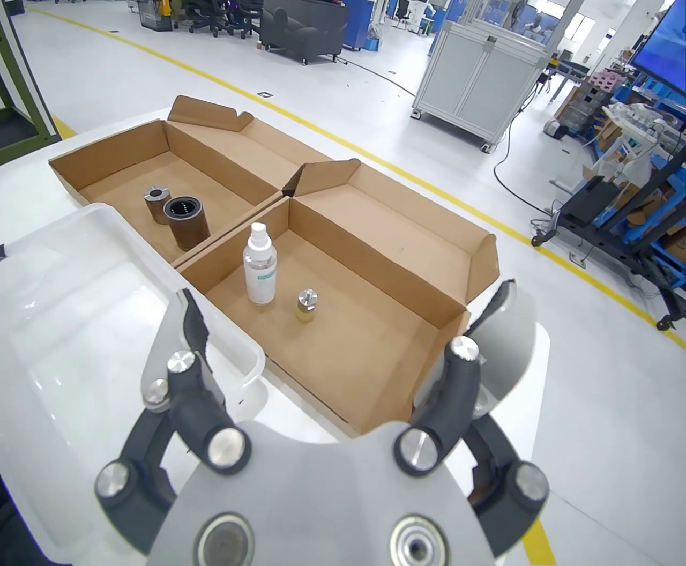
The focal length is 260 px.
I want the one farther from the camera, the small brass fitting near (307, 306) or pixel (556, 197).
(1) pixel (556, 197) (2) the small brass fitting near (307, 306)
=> 1
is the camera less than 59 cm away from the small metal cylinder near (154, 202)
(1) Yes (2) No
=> 1
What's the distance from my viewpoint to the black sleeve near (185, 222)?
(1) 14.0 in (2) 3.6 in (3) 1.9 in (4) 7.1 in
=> 1
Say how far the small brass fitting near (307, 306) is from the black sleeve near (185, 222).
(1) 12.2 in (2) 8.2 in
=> 2
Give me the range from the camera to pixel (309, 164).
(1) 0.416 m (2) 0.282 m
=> 1
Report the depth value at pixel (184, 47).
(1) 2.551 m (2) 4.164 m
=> 1
